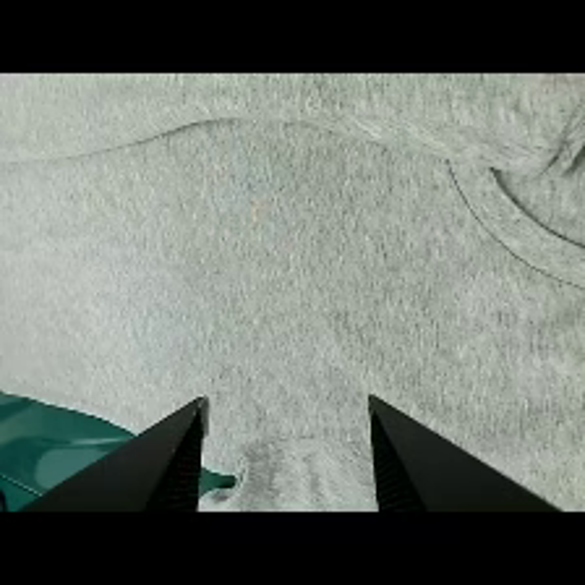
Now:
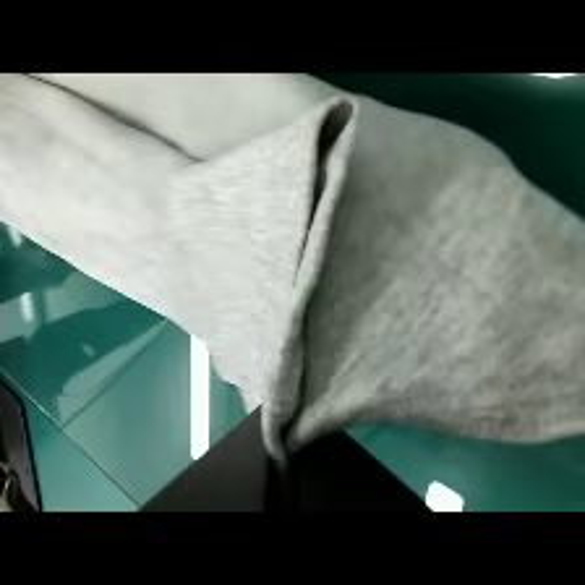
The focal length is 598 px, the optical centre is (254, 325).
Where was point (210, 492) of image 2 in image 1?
on the gripper
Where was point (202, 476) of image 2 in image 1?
on the gripper
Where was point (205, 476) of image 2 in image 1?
on the gripper
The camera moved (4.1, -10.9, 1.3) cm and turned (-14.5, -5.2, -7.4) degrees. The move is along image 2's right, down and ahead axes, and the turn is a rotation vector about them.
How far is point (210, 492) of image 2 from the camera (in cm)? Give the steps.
In image 1: it moves with the camera, so can't triangulate
Depth by eye ≈ 11.0 cm
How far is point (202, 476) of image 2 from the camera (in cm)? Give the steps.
In image 1: it moves with the camera, so can't triangulate
Depth by eye ≈ 11.5 cm
